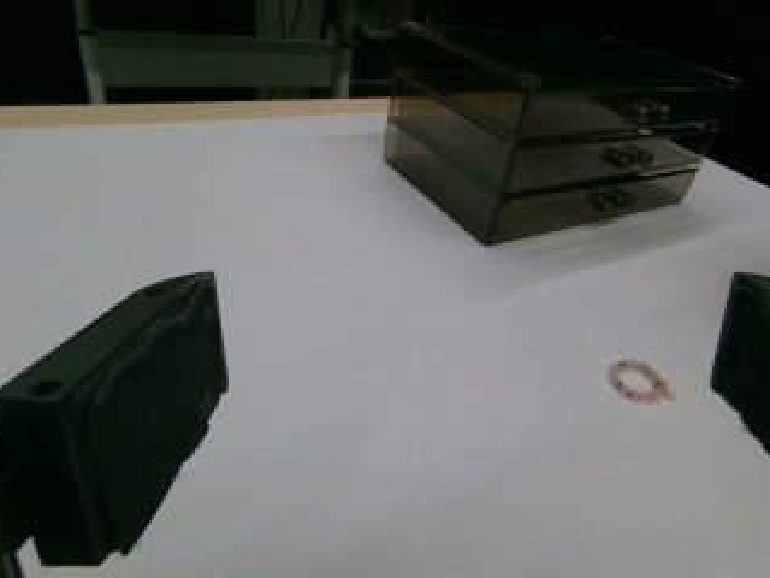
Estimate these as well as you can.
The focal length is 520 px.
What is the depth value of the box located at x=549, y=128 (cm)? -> 31 cm
